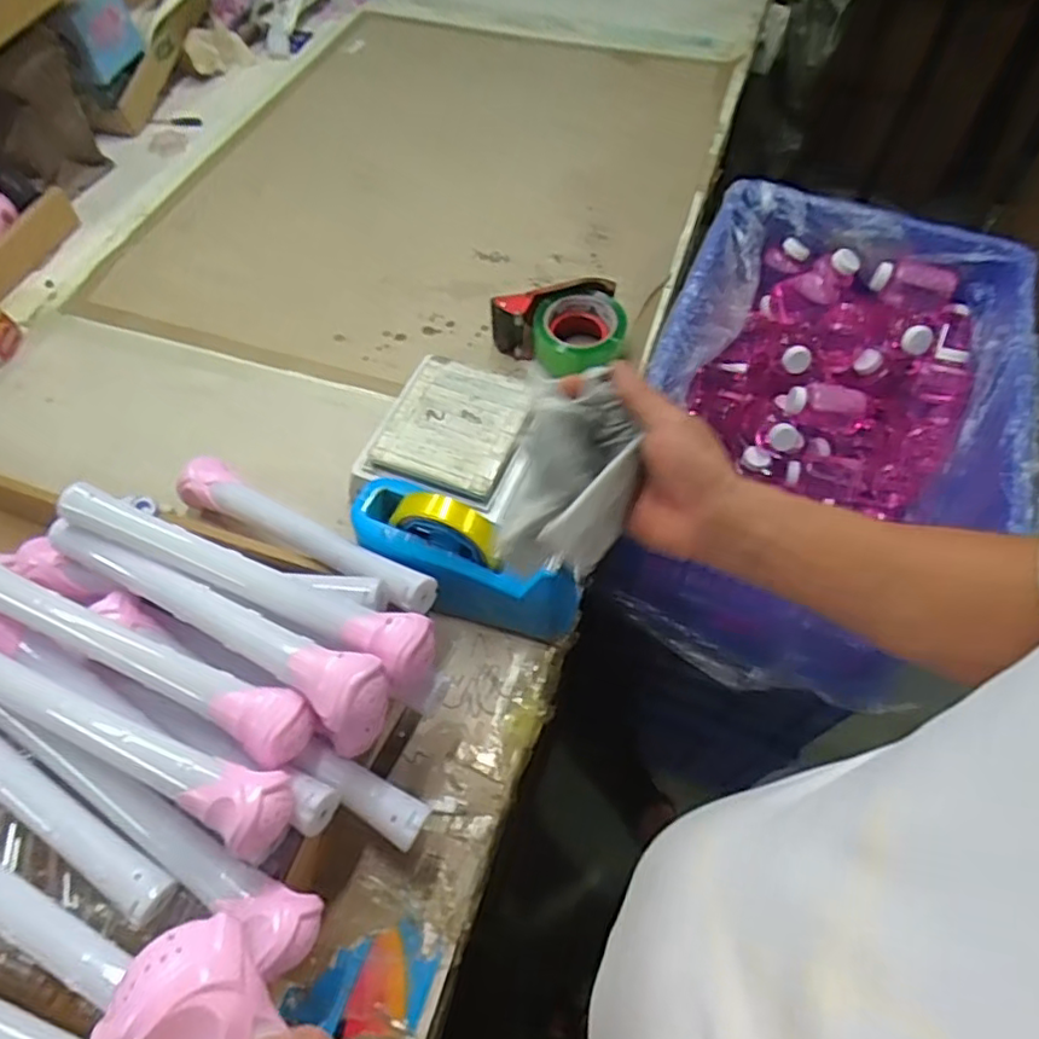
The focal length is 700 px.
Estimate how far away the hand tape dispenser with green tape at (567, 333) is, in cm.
81.7
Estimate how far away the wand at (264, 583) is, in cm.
53.8
